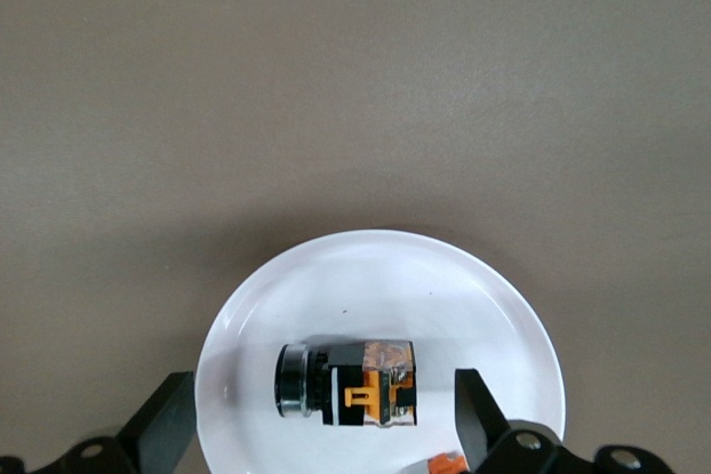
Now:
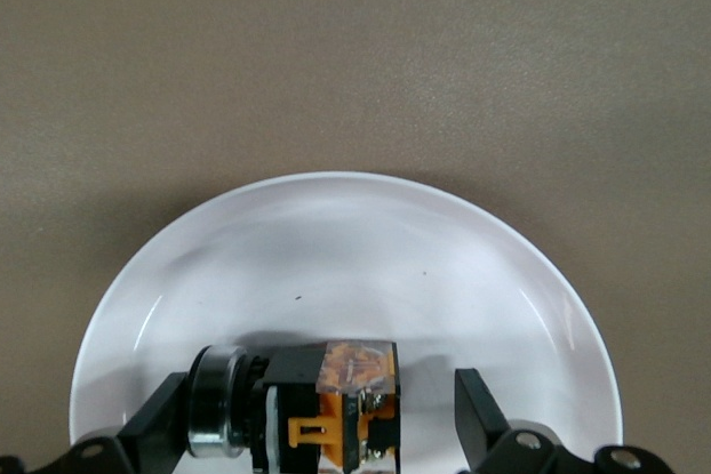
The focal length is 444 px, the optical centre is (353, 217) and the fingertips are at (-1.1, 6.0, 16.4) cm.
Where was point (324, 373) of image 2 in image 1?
[366, 359]
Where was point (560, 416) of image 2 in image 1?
[526, 391]
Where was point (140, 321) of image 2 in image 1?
[237, 330]
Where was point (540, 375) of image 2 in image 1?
[512, 363]
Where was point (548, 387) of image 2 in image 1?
[518, 371]
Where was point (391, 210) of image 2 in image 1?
[407, 252]
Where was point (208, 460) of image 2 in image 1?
[292, 419]
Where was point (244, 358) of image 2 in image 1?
[311, 352]
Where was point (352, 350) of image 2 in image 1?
[382, 346]
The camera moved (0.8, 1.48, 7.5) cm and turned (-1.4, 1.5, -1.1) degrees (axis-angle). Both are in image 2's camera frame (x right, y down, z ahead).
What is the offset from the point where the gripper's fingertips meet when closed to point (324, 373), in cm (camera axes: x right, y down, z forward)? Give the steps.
In image 1: (366, 359)
Lens distortion: small
With the camera's turn undone = (366, 359) rotated by (1.4, -1.5, 1.1) degrees = (352, 347)
Parallax in x = 352 − 324 = 28 px
Pixels from centre = 352 − 353 = -1 px
Depth = (focal length × move right − pixels from centre × move ahead) / parallax = (444 × 0.8 − (-1) × 7.5) / 28 = (355.2 − (-7.5)) / 28 = 362.7 / 28 = 13.0 cm
Right of the camera = (x − centre x) × depth / focal length = (324 − 353) × 13.0 / 444 = -0.8 cm
Down from the camera = (y − centre y) × depth / focal length = (373 − 217) × 13.0 / 444 = 4.6 cm
Offset = (right, down, depth) − fingertips = (-0.8, 4.6, 13.0) − (-1.1, 6.0, 16.4) = (0.3, -1.4, -3.4) cm
Is that point where the fingertips would close? no
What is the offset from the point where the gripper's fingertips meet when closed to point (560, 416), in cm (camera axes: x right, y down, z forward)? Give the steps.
In image 1: (526, 391)
Lens distortion: small
With the camera's turn undone = (526, 391) rotated by (1.4, -1.5, 1.1) degrees = (508, 380)
Parallax in x = 508 − 560 = -52 px
Pixels from centre = 508 − 353 = 155 px
Depth = (focal length × move right − pixels from centre × move ahead) / parallax = (444 × 0.8 − 155 × 7.5) / (-52) = (355.2 − 1162.5) / (-52) = -807.3 / (-52) = 15.5 cm
Right of the camera = (x − centre x) × depth / focal length = (560 − 353) × 15.5 / 444 = 7.2 cm
Down from the camera = (y − centre y) × depth / focal length = (416 − 217) × 15.5 / 444 = 6.9 cm
Offset = (right, down, depth) − fingertips = (7.2, 6.9, 15.5) − (-1.1, 6.0, 16.4) = (8.3, 0.9, -0.9) cm
Is that point where the fingertips would close? no
